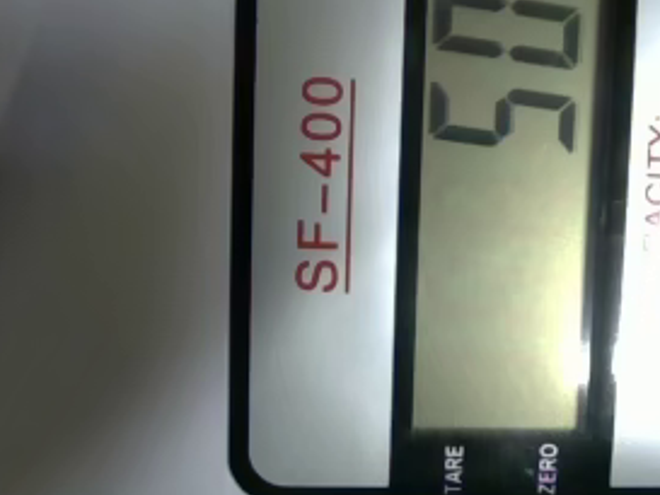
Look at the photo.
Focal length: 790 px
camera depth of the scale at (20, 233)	4 inches
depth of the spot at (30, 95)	4 inches
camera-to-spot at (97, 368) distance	4 inches
